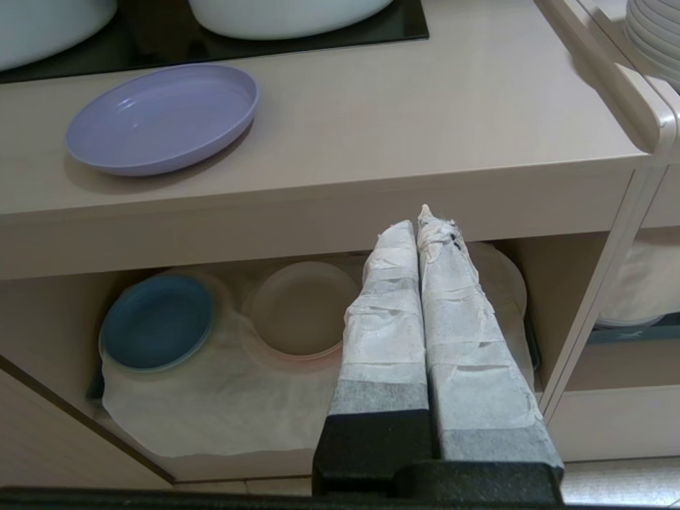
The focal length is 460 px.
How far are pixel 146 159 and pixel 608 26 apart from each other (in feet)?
1.65

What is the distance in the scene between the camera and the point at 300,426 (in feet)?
2.45

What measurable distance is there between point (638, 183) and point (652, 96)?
7.5cm

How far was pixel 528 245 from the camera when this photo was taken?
740 mm

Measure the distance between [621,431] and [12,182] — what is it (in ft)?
3.35

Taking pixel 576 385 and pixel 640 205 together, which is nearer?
pixel 640 205

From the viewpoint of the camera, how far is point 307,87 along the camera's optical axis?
51.7 centimetres

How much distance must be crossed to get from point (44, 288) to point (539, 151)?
2.446ft

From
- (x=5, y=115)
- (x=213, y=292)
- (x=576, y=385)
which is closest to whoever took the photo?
(x=5, y=115)

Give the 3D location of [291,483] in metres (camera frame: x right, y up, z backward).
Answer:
(-0.108, -0.515, -1.027)

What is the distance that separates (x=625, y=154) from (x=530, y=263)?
392mm

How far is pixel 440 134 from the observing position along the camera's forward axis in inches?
16.62

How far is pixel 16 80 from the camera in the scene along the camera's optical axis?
0.63 m

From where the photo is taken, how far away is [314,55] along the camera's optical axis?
56.8cm

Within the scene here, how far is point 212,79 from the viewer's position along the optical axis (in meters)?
0.54

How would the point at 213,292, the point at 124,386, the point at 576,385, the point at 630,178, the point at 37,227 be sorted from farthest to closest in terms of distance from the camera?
the point at 213,292 → the point at 124,386 → the point at 576,385 → the point at 37,227 → the point at 630,178

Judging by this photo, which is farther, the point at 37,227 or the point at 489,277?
the point at 489,277

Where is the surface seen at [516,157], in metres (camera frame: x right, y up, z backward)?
(0.154, 0.085, -0.384)

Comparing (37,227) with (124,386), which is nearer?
(37,227)

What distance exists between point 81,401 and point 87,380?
0.122 ft

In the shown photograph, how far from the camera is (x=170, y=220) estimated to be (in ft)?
1.42

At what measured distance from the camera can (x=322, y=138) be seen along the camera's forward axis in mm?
443

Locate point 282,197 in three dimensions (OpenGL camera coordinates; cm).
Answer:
(-5.0, 5.1, -40.9)
